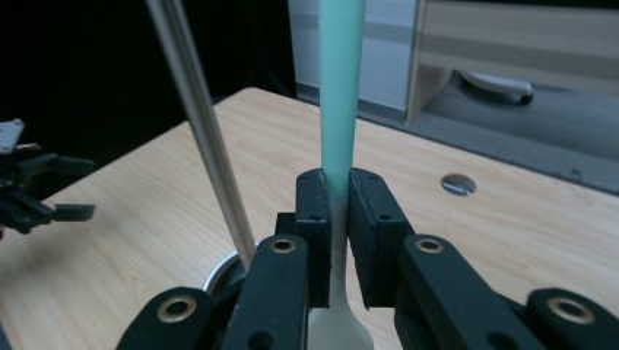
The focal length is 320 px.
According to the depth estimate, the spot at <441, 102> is 1.80 m from the camera.
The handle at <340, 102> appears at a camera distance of 0.08 m.
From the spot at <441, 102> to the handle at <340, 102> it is 1.91 m.
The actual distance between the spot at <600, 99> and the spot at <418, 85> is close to 1.00 m.
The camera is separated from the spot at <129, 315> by 0.36 m.
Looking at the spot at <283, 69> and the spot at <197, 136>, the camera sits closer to the spot at <197, 136>.
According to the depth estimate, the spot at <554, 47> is 1.14 m from the camera.
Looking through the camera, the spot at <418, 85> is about 1.60 m away.
